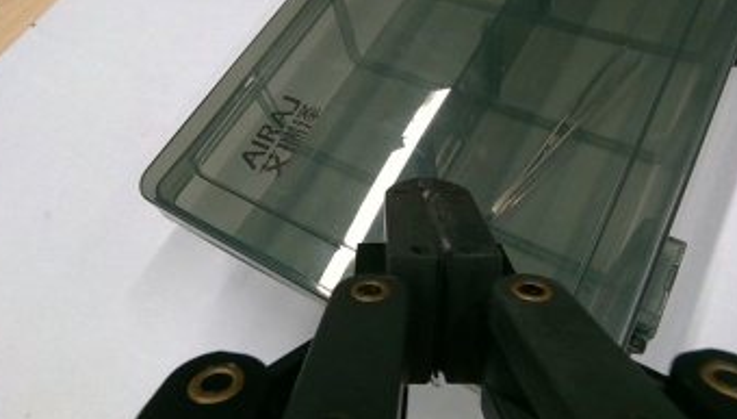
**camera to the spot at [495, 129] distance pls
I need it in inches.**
6.9 inches

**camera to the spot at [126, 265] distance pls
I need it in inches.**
7.3 inches

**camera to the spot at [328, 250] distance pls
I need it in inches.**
6.6 inches

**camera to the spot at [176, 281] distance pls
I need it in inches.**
7.0 inches

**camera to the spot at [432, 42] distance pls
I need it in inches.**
8.0 inches

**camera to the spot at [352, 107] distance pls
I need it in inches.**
7.7 inches

